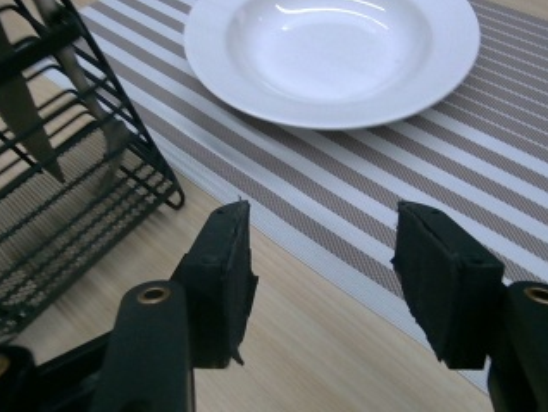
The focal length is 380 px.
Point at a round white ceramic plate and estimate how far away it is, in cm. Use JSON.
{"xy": [319, 62], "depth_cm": 28.9}
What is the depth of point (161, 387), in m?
0.049
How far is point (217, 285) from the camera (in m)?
0.071
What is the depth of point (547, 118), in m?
0.261
